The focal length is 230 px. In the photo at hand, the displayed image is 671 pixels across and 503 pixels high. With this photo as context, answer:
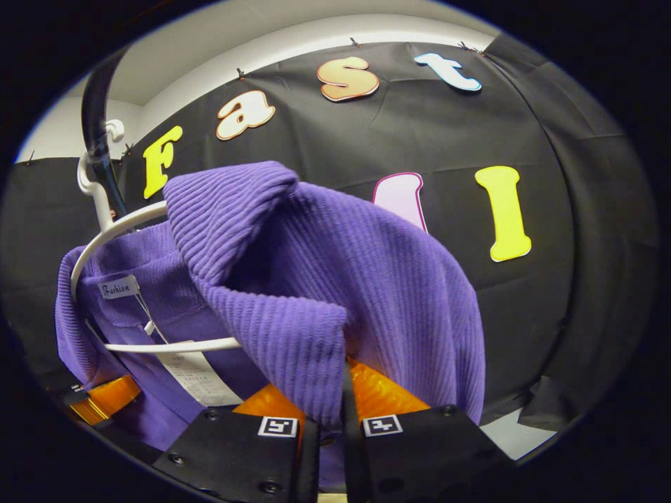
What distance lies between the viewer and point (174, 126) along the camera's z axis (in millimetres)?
619

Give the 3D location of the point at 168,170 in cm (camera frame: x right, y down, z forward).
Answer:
(-64.2, -36.5, 63.2)

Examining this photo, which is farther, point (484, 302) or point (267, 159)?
point (267, 159)

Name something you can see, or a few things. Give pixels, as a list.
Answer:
- white hanger (109, 231)
- purple ribbed sweater (326, 280)

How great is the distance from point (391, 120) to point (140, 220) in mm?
644

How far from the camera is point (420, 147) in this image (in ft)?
1.651

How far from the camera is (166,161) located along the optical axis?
0.631 metres

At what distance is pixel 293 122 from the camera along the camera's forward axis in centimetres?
55.9

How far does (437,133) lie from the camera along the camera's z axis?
0.490m

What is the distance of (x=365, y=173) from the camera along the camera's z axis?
535 millimetres

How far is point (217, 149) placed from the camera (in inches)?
23.69

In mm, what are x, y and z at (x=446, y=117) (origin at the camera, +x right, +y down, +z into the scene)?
(329, -449, 480)

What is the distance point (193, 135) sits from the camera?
610 millimetres

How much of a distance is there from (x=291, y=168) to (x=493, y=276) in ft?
2.117

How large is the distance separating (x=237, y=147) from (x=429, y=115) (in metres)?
0.598

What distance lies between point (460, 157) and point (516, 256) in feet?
1.126

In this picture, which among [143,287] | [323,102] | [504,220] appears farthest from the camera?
[323,102]
